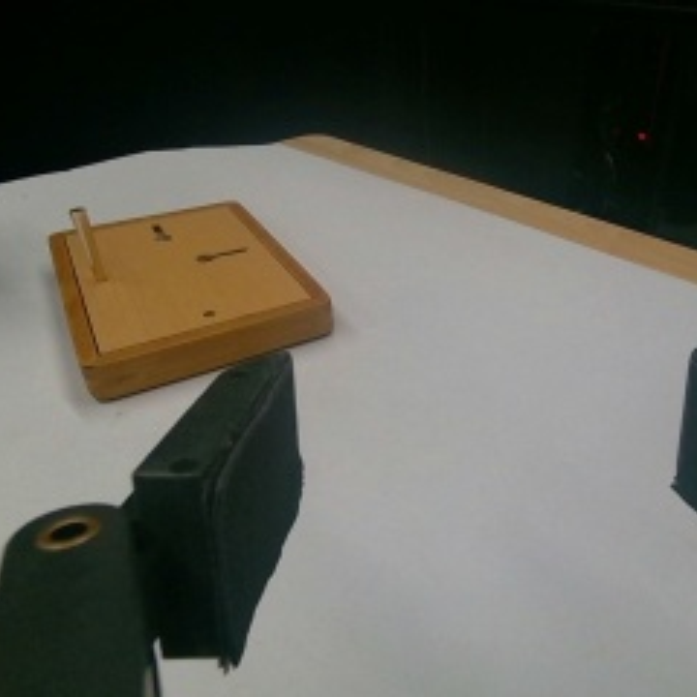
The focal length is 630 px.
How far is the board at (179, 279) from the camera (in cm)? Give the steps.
Real size ≈ 12.1 cm
Opposite edges: (66, 312), (284, 250)
Size in pixels = sqrt((284 - 66)^2 + (312 - 250)^2) = 227 px
Distance from the camera = focal length * real size / size in pixels = 630 * 12.1 / 227 = 33.6 cm
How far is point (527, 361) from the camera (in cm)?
31.9
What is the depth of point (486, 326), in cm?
34.5
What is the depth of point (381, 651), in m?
0.190
